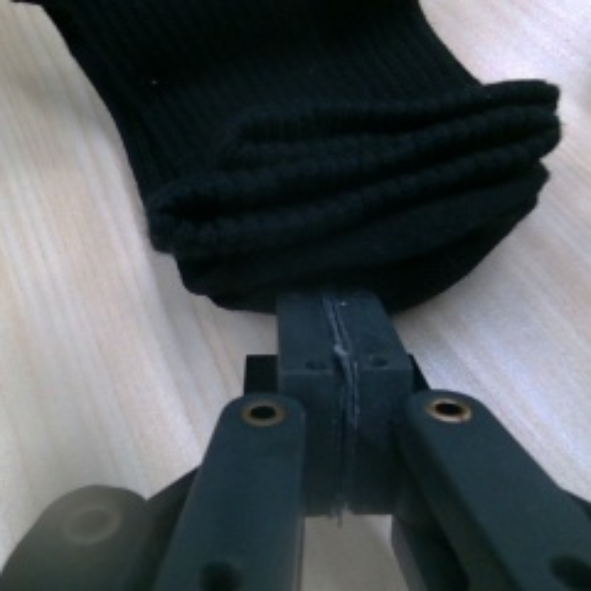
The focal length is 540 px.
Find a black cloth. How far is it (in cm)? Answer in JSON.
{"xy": [336, 163], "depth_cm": 9.1}
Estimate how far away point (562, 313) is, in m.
0.12
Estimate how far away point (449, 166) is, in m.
0.09
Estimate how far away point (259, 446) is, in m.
0.06
